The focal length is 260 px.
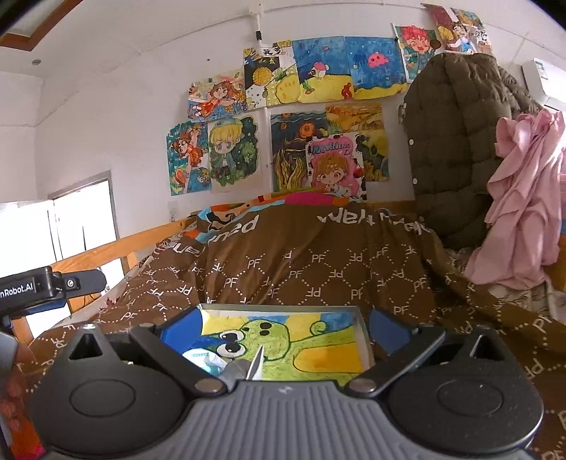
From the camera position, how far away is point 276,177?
1177 mm

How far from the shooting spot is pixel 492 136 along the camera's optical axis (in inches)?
18.82

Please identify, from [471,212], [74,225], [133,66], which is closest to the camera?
[471,212]

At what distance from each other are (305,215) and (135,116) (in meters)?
1.253

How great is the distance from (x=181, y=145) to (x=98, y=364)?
4.554ft

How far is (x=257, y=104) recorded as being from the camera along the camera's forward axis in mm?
1108

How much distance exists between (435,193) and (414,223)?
14.5 centimetres

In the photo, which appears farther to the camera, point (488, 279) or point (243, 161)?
point (243, 161)

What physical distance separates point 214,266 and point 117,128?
130.3 cm

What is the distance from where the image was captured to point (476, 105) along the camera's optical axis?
511 millimetres

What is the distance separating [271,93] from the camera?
108.6cm

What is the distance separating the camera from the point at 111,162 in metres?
1.326

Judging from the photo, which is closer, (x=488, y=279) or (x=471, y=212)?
(x=488, y=279)

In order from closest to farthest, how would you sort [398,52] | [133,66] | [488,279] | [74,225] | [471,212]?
[488,279]
[471,212]
[398,52]
[133,66]
[74,225]

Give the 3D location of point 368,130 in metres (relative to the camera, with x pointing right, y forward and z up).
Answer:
(0.368, 1.057, 0.516)

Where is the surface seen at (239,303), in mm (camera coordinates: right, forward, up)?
(-112, 605, -136)

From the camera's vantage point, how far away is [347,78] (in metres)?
1.010

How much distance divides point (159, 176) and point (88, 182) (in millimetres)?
685

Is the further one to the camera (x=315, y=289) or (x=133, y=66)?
(x=133, y=66)

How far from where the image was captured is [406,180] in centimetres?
107.5

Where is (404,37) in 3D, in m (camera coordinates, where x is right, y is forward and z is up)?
(0.591, 0.897, 1.041)

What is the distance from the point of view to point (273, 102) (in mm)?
1095

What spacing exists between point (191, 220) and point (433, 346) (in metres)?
1.160
